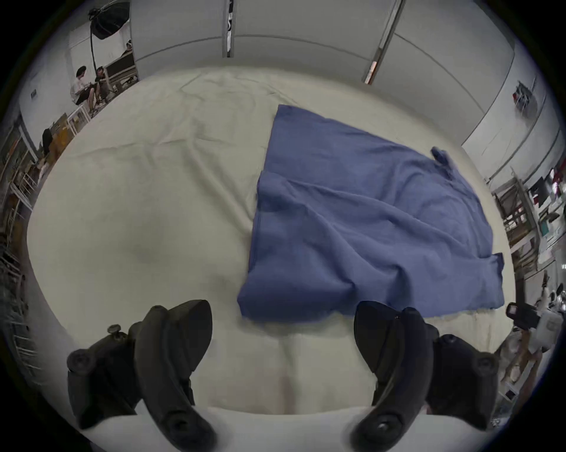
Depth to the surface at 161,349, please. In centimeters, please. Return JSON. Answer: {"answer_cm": 4.3}
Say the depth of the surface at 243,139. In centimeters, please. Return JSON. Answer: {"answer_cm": 20.7}
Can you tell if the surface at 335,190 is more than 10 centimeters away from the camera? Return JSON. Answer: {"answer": true}
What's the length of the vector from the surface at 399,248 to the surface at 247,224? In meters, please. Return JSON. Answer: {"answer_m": 0.172}
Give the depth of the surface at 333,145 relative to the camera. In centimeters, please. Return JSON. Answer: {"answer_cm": 22.7}
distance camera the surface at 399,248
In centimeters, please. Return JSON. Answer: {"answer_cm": 16.3}
